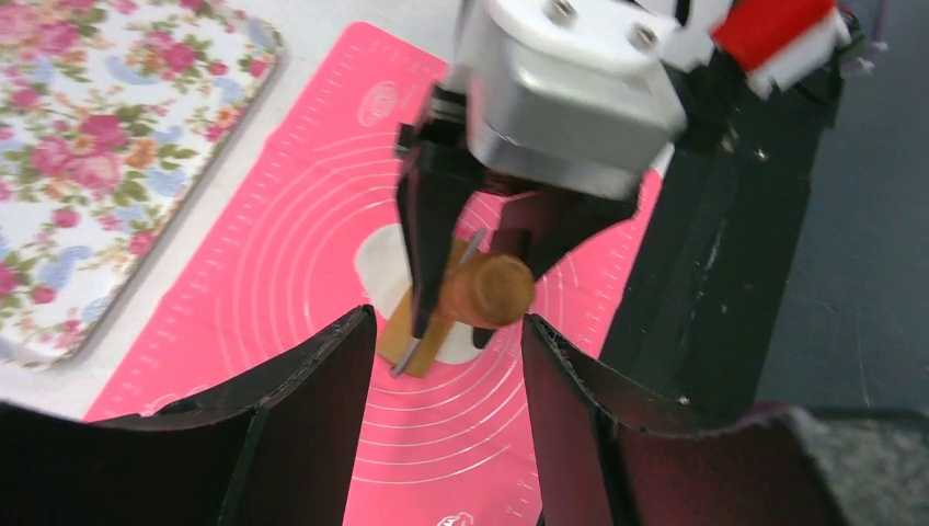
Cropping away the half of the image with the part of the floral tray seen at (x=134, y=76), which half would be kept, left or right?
Right
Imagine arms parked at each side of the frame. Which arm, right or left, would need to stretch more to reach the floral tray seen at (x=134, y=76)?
Right
